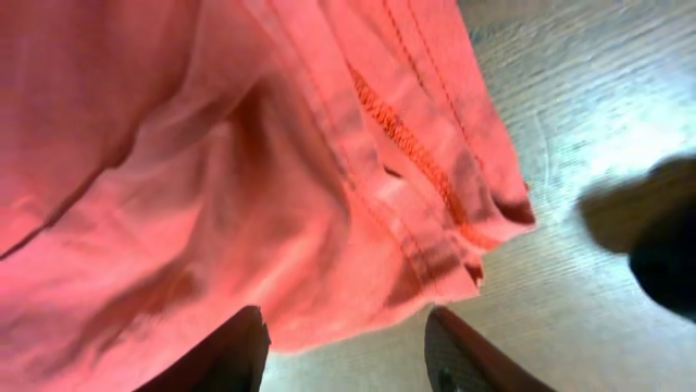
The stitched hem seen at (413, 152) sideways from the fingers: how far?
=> right by 2.4 cm
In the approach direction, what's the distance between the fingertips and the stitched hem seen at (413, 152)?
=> 4.9 cm
